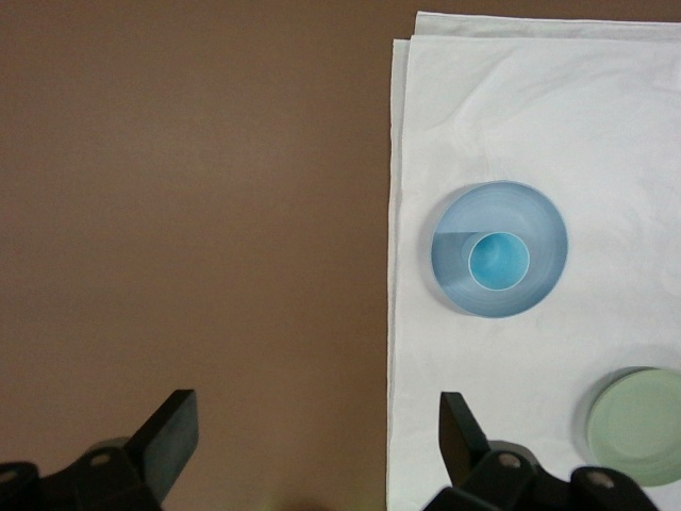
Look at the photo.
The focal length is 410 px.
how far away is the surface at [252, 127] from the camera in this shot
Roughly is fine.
About 0.58m.

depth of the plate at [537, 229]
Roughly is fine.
About 0.60m.

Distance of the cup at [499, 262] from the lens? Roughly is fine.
About 0.60m.

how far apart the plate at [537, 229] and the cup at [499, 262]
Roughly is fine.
About 0.07m.

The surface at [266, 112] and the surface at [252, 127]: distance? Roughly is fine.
About 0.03m.

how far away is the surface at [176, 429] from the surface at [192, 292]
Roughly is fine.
About 0.52m.

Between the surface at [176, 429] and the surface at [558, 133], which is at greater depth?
The surface at [558, 133].

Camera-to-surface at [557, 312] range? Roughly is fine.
About 0.62m.

